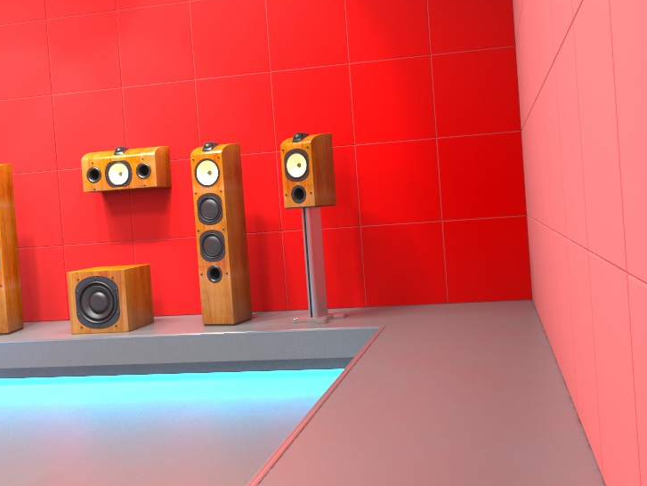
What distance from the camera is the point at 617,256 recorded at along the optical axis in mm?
1304

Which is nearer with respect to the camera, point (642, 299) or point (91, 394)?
point (642, 299)

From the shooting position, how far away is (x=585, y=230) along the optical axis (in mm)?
1734

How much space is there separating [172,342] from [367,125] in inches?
68.1

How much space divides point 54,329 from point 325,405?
285 centimetres

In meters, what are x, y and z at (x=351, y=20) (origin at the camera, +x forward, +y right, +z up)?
(4.78, 0.17, 1.36)

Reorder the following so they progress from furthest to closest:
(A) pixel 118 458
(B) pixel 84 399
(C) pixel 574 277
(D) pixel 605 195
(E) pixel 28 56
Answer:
(E) pixel 28 56
(B) pixel 84 399
(A) pixel 118 458
(C) pixel 574 277
(D) pixel 605 195

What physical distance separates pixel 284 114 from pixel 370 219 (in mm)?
849

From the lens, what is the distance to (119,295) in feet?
14.9

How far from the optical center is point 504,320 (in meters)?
3.96

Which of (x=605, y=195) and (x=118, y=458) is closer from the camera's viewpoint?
(x=605, y=195)

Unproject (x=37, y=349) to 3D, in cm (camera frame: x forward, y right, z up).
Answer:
(447, -160, -59)

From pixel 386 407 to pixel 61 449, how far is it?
57.2 inches

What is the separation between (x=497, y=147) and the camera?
183 inches

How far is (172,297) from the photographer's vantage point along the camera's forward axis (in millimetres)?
5130

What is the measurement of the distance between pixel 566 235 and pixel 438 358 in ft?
3.62

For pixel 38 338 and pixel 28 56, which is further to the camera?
pixel 28 56

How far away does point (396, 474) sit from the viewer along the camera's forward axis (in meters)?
1.86

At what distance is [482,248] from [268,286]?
1351 mm

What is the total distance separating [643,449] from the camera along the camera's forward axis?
118 centimetres

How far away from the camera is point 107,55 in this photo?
202 inches

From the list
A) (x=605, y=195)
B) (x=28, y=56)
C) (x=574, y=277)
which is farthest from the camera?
(x=28, y=56)

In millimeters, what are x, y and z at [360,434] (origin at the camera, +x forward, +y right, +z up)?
(2199, 104, -530)
